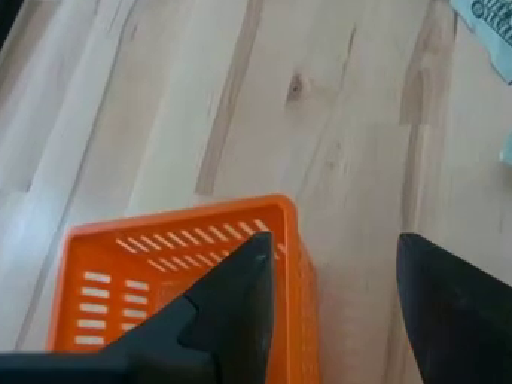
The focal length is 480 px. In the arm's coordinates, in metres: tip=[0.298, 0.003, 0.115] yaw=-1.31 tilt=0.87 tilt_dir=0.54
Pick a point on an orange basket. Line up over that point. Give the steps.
Orange basket: pixel (137, 259)
Where the gripper would land: (401, 330)
Offset right in the picture ≈ -0.119 m
Offset up in the picture ≈ 0.035 m
Picture right, in the arm's axes = (cos(yaw), sin(yaw)) = (cos(-1.31), sin(-1.31)) = (0.258, -0.966)
Picture up, in the arm's axes = (-sin(yaw), cos(yaw)) = (0.966, 0.258)
Move = offset right * picture right + offset up * picture up = -0.119 * (0.258, -0.966) + 0.035 * (0.966, 0.258) = (0.003, 0.124) m
Goal = tip + move = (0.298, 0.003) + (0.003, 0.124) = (0.301, 0.127) m
Distance to move = sqrt(0.003^2 + 0.124^2) = 0.124 m
Lined up to begin with (within 0.02 m)? 0.124 >= 0.02, so no
